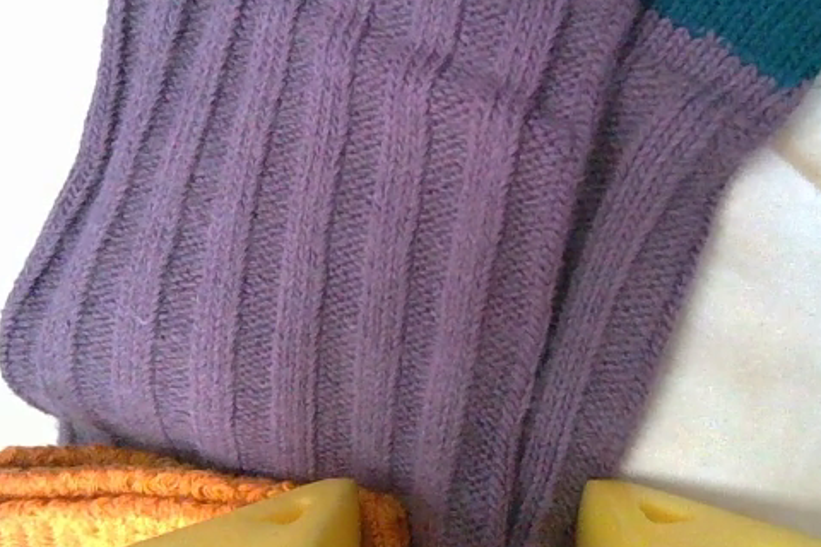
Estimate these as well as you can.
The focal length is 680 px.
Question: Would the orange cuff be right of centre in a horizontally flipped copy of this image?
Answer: Yes

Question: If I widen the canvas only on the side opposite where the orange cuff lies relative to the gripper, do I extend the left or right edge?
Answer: Right

